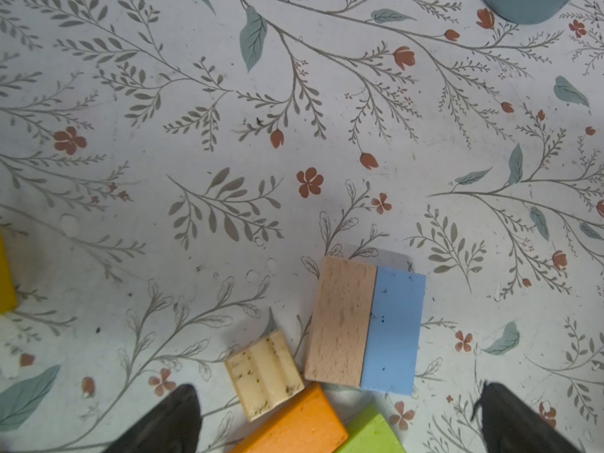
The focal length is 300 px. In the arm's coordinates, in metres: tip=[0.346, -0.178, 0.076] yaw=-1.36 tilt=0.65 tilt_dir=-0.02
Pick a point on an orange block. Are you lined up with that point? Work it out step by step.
Orange block: pixel (283, 442)
Where the gripper would land, going straight down: (321, 357)
Gap right in the image ≈ -0.018 m
Gap up in the image ≈ -0.036 m
Image right, in the arm's axes = (cos(yaw), sin(yaw)) = (cos(-1.36), sin(-1.36)) = (0.209, -0.978)
Image up, in the arm's axes = (-sin(yaw), cos(yaw)) = (0.978, 0.209)
Move = gap right × image right + gap up × image up = -0.018 × (0.209, -0.978) + (-0.036) × (0.978, 0.209) = (-0.039, 0.010) m
Goal = tip + move = (0.346, -0.178) + (-0.039, 0.010) = (0.307, -0.168) m
Length of the move = √((-0.039)² + 0.010²) = 0.040 m
Lined up (within 0.02 m)? 0.040 ≥ 0.02, so no
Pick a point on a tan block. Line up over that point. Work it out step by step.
Tan block: pixel (341, 320)
Where the gripper would land, going straight down: (321, 357)
Gap right in the image ≈ 0.011 m
Gap up in the image ≈ 0.017 m
Image right, in the arm's axes = (cos(yaw), sin(yaw)) = (cos(-1.36), sin(-1.36)) = (0.209, -0.978)
Image up, in the arm's axes = (-sin(yaw), cos(yaw)) = (0.978, 0.209)
Move = gap right × image right + gap up × image up = 0.011 × (0.209, -0.978) + 0.017 × (0.978, 0.209) = (0.019, -0.007) m
Goal = tip + move = (0.346, -0.178) + (0.019, -0.007) = (0.365, -0.185) m
Length of the move = √(0.019² + (-0.007)²) = 0.02025 m
Lined up before the move (within 0.02 m)? 0.02025 ≥ 0.02, so no
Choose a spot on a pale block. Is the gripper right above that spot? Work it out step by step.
Pale block: pixel (265, 372)
Where the gripper would land, going straight down: (321, 357)
Gap right in the image ≈ -0.027 m
Gap up in the image ≈ -0.006 m
Image right, in the arm's axes = (cos(yaw), sin(yaw)) = (cos(-1.36), sin(-1.36)) = (0.209, -0.978)
Image up, in the arm's axes = (-sin(yaw), cos(yaw)) = (0.978, 0.209)
Move = gap right × image right + gap up × image up = -0.027 × (0.209, -0.978) + (-0.006) × (0.978, 0.209) = (-0.012, 0.025) m
Goal = tip + move = (0.346, -0.178) + (-0.012, 0.025) = (0.334, -0.153) m
Length of the move = √((-0.012)² + 0.025²) = 0.028 m
Lined up (within 0.02 m)? 0.028 ≥ 0.02, so no
